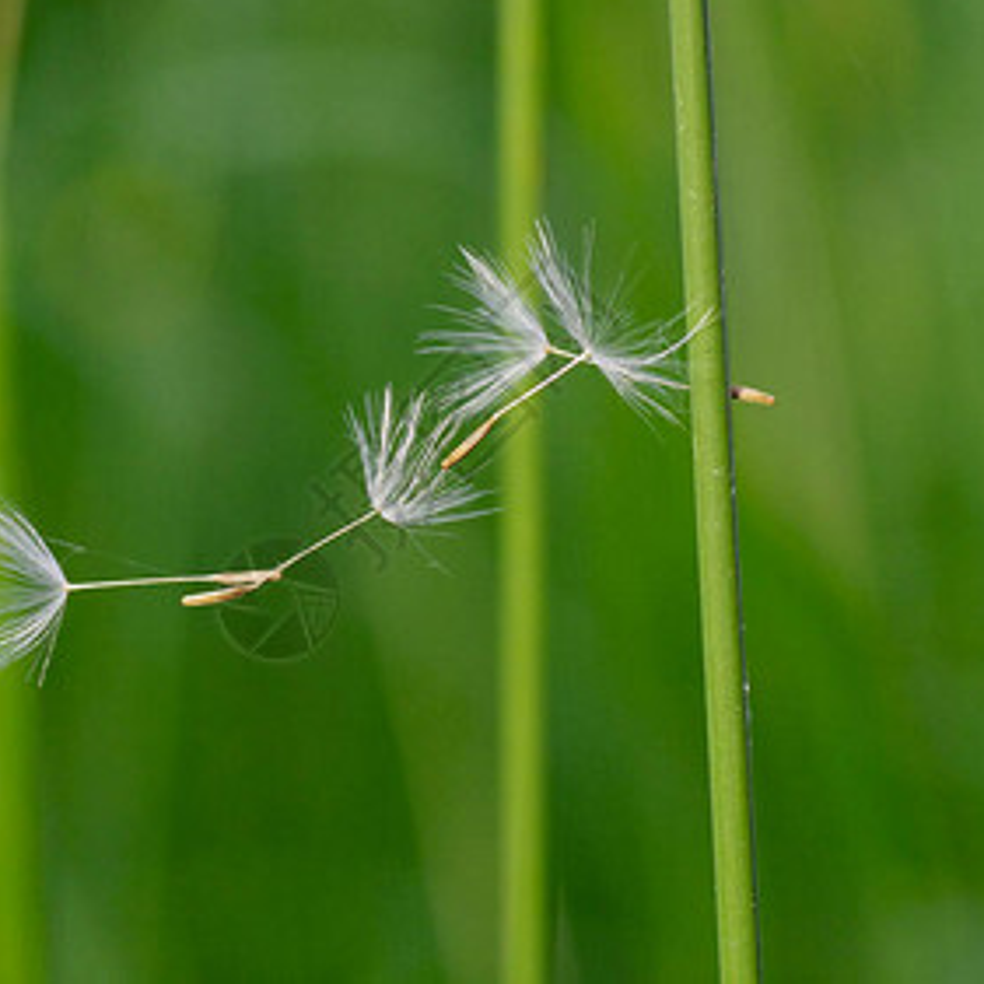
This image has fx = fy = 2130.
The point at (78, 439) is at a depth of 0.119 metres.
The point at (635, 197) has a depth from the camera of 0.117 metres.
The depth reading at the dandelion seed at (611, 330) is 0.110 metres.
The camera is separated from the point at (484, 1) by 0.117 metres.
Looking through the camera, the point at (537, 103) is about 0.115 metres away.
